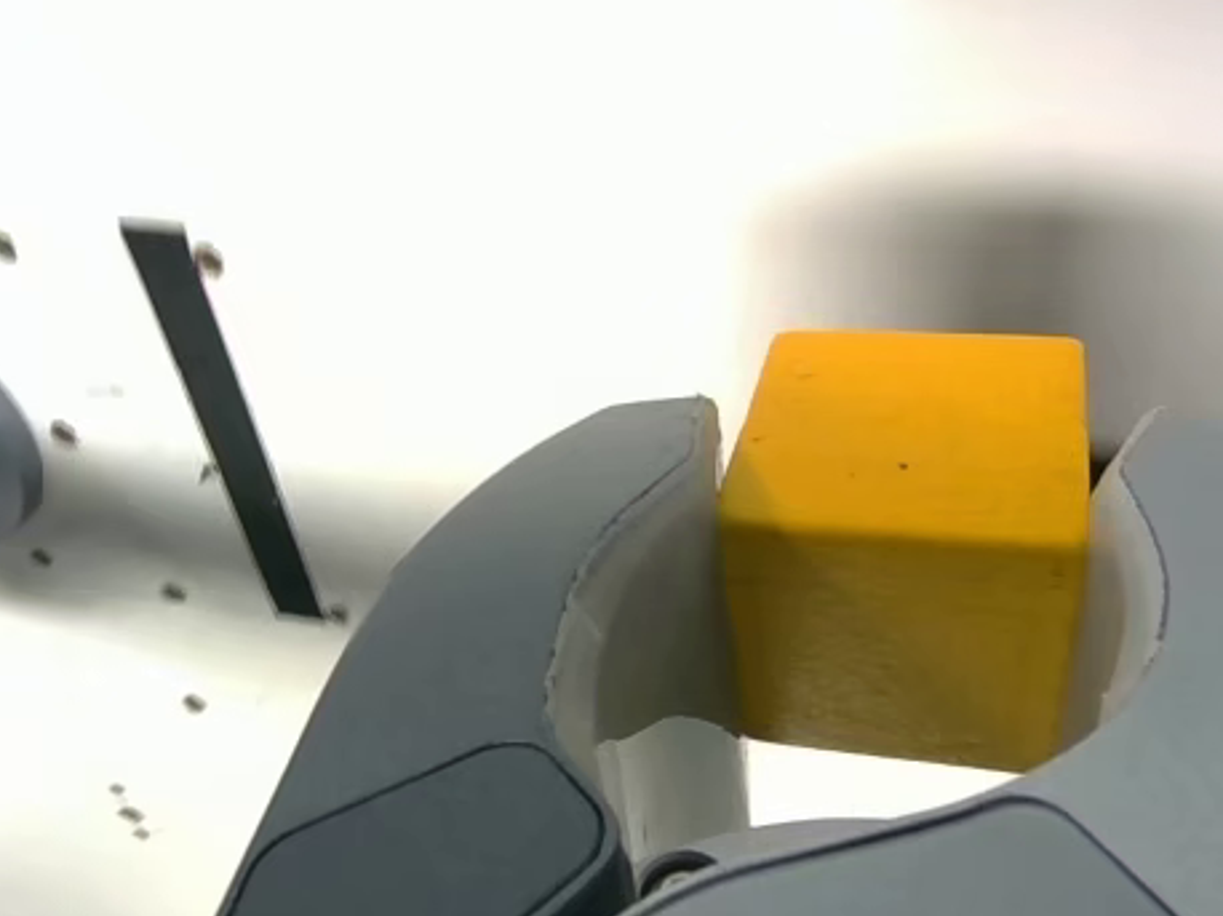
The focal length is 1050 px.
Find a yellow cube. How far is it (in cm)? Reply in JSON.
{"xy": [906, 476], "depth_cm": 10.9}
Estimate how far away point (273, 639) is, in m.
0.38
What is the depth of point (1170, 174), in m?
0.22
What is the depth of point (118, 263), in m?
0.28
